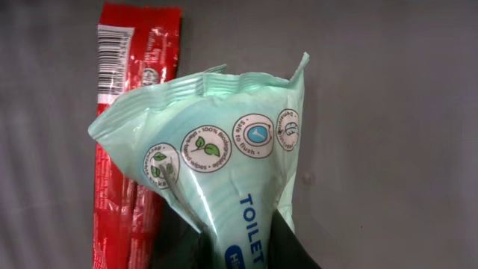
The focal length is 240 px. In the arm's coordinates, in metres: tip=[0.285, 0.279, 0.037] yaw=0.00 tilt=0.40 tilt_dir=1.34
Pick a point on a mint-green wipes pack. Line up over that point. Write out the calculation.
Mint-green wipes pack: pixel (223, 164)
Where the gripper would land: (237, 220)
Offset right in the picture: about -0.006 m
Offset up in the picture: about 0.025 m
Picture right, in the arm's axes = (cos(yaw), sin(yaw)) = (cos(0.00), sin(0.00)) = (1.000, 0.000)
Picture up, in the arm's axes = (-sin(yaw), cos(yaw)) = (0.000, 1.000)
Move = offset right * picture right + offset up * picture up = -0.006 * (1.000, 0.000) + 0.025 * (0.000, 1.000) = (-0.006, 0.025) m
New position = tip + move = (0.285, 0.279) + (-0.006, 0.025) = (0.279, 0.304) m
Length of the move = sqrt((-0.006)^2 + 0.025^2) = 0.026 m
Lined up before the move (within 0.02 m)? 0.026 >= 0.02, so no
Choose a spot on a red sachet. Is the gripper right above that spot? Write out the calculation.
Red sachet: pixel (112, 191)
Where the gripper would land: (237, 220)
Offset right in the picture: about -0.055 m
Offset up in the picture: about 0.007 m
Picture right, in the arm's axes = (cos(yaw), sin(yaw)) = (cos(0.00), sin(0.00)) = (1.000, 0.000)
Picture up, in the arm's axes = (-sin(yaw), cos(yaw)) = (0.000, 1.000)
Move = offset right * picture right + offset up * picture up = -0.055 * (1.000, 0.000) + 0.007 * (0.000, 1.000) = (-0.055, 0.007) m
New position = tip + move = (0.285, 0.279) + (-0.055, 0.007) = (0.230, 0.286) m
Length of the move = sqrt((-0.055)^2 + 0.007^2) = 0.055 m
Lined up (within 0.02 m)? 0.055 >= 0.02, so no
